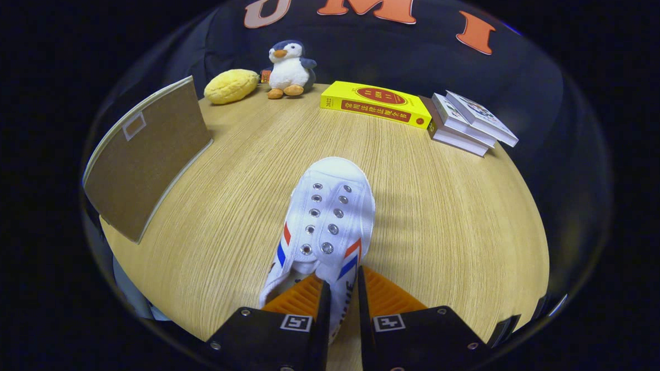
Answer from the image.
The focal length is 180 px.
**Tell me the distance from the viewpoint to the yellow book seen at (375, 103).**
36.1 centimetres

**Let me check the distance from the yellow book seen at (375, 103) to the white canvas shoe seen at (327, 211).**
33.3 centimetres

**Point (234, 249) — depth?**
17.2 centimetres

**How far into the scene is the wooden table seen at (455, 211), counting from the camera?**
21.9 centimetres

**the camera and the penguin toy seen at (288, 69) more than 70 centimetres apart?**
nope

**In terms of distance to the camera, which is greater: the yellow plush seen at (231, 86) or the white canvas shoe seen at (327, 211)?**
the yellow plush

